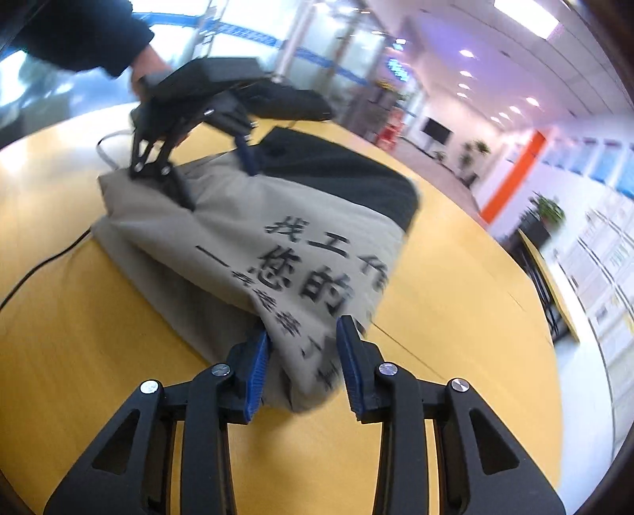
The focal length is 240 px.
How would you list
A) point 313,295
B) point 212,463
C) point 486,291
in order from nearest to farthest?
point 212,463 < point 313,295 < point 486,291

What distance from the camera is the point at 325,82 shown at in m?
2.03

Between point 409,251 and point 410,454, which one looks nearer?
point 410,454

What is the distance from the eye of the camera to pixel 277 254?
12.0cm

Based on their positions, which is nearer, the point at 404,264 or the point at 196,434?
the point at 196,434

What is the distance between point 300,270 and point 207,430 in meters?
0.08

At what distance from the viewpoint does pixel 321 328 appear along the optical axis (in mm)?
105

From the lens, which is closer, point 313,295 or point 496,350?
point 313,295

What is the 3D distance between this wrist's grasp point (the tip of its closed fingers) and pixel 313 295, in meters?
0.03

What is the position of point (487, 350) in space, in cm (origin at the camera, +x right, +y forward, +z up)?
(18.2, 18.6, -8.9)

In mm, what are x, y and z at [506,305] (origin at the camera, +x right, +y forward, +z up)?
(305, 278, -65)

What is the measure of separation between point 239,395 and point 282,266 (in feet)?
0.22

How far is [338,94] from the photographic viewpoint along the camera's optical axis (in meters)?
2.38

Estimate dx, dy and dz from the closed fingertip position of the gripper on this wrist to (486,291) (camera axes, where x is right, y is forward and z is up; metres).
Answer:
(0.249, 0.143, -0.003)

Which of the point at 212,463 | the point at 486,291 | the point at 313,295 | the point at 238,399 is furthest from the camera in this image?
the point at 486,291

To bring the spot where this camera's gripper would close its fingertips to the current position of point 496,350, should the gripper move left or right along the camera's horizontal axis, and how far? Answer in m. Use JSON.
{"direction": "right", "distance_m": 0.203}

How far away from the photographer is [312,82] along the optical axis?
1.89 meters

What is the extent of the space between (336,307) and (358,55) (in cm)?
309.6

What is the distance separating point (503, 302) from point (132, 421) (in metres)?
0.42

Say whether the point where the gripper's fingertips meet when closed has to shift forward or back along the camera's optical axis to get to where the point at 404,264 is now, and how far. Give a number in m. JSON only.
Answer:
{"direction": "forward", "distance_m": 0.102}

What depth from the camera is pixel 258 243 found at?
0.12 metres

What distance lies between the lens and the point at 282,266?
0.385 feet

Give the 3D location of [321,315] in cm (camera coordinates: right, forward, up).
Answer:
(0.7, 10.8, -2.4)

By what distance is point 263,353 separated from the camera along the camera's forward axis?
0.08 meters

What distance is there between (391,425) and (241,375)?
0.04 meters

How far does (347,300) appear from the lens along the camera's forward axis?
0.11 m

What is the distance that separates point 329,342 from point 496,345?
22.8 cm
